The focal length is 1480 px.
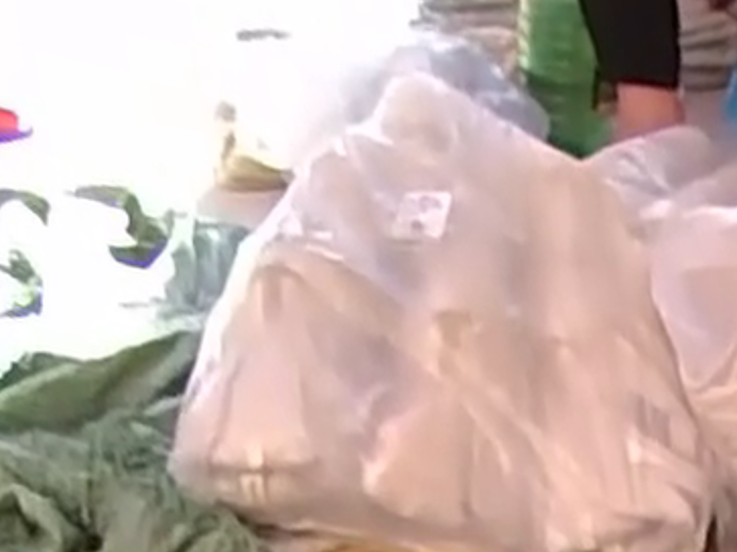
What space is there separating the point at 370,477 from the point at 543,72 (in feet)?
3.856

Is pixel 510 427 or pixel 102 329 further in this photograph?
pixel 102 329

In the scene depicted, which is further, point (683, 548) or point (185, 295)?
point (185, 295)

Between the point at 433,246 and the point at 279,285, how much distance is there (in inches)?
5.10

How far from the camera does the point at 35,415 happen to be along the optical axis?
126.1 cm

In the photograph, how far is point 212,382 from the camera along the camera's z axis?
119.1 centimetres

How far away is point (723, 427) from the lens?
3.424ft

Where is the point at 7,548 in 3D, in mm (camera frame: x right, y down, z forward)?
(-255, 194, 1066)

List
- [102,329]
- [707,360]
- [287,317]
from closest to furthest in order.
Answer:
[707,360] → [287,317] → [102,329]

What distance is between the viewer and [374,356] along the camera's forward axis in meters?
1.147

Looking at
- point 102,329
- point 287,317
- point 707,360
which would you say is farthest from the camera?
point 102,329

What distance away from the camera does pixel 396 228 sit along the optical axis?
4.126 ft

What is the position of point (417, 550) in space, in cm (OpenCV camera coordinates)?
(3.8, 21.2, 114.0)

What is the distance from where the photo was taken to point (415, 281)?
1.225 m

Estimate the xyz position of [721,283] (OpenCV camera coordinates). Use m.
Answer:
(0.266, 0.005, 1.103)

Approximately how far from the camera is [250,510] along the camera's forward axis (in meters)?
1.146

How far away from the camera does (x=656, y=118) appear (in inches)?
80.86

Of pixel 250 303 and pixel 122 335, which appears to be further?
pixel 122 335

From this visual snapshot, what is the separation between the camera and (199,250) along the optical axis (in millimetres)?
1779

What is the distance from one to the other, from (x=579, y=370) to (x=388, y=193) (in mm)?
235

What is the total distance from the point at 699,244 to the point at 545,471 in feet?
0.769

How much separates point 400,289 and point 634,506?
10.88 inches

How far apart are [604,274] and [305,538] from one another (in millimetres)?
327
